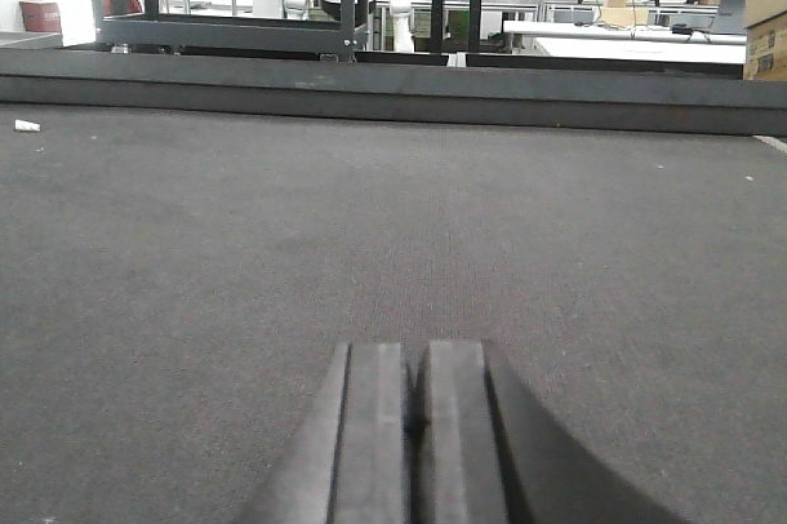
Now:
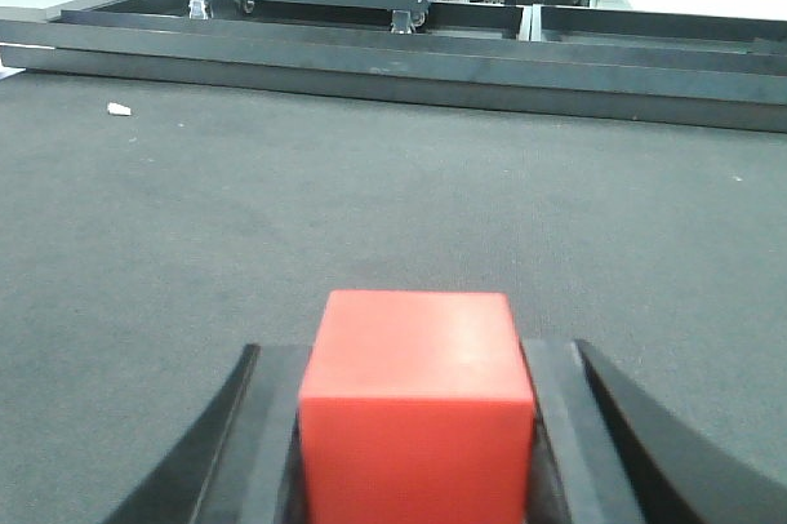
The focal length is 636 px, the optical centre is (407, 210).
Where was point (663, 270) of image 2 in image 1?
[595, 236]
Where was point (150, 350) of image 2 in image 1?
[42, 321]
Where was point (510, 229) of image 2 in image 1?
[441, 210]
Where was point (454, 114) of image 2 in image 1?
[383, 126]
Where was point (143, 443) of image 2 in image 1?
[27, 404]
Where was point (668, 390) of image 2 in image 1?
[608, 328]
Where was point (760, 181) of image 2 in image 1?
[680, 167]
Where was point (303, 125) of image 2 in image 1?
[227, 137]
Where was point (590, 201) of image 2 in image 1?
[520, 187]
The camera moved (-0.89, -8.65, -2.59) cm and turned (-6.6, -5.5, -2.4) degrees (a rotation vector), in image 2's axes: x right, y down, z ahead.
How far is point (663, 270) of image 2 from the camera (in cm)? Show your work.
Match in image 1: (595, 236)
Lens distortion: small
Corrected for the turn = (595, 236) rotated by (6.6, 5.5, 2.4) degrees = (664, 172)
Shift in y = 172 − 270 = -98 px
Pixels from centre = 172 − 210 = -38 px
Depth = (focal length × move down − pixels from centre × move ahead) / shift = (636 × (-8.65) − (-38) × (-2.59)) / (-98) = (-5501.4 − 98.42) / (-98) = -5599.82 / (-98) = 57.1 cm
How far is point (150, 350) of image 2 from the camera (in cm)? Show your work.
Match in image 1: (42, 321)
Lens distortion: small
Corrected for the turn = (42, 321) rotated by (6.6, 5.5, 2.4) degrees = (120, 230)
Shift in y = 230 − 350 = -120 px
Pixels from centre = 230 − 210 = 20 px
Depth = (focal length × move down − pixels from centre × move ahead) / shift = (636 × (-8.65) − 20 × (-2.59)) / (-120) = (-5501.4 − (-51.8)) / (-120) = -5449.6 / (-120) = 45.4 cm
